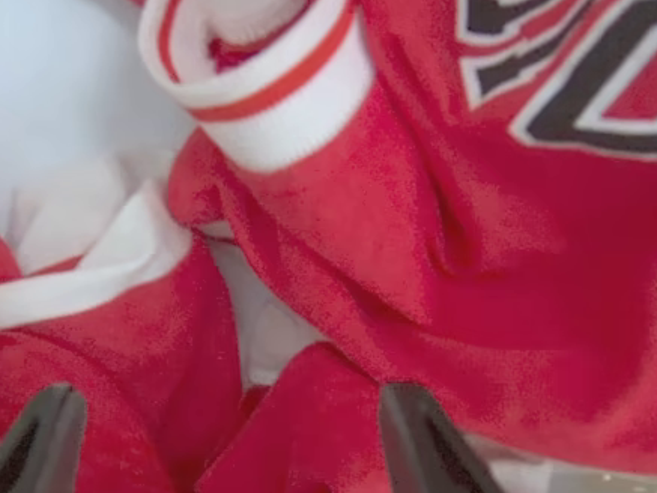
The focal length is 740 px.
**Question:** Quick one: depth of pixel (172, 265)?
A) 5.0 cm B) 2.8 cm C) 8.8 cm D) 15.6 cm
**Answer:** D

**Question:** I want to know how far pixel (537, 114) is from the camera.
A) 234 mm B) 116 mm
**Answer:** B

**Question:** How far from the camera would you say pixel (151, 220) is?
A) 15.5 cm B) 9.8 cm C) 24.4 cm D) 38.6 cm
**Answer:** A

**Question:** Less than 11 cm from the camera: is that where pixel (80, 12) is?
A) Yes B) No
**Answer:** B

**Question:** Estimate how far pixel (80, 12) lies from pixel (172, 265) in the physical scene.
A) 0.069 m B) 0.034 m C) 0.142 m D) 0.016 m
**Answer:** A

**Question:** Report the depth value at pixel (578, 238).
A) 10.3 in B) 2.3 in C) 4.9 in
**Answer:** C

